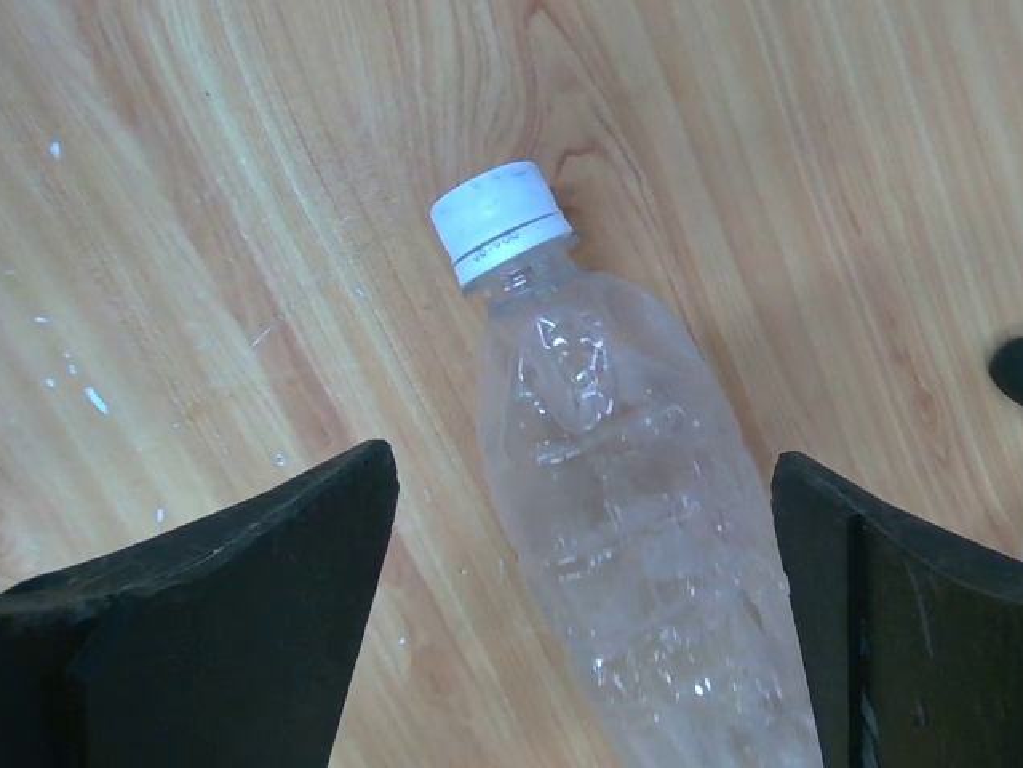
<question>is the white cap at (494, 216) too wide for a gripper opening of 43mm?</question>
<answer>No</answer>
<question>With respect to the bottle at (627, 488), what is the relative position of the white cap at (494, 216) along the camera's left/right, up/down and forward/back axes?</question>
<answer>Left: 31mm; up: 63mm; back: 1mm</answer>
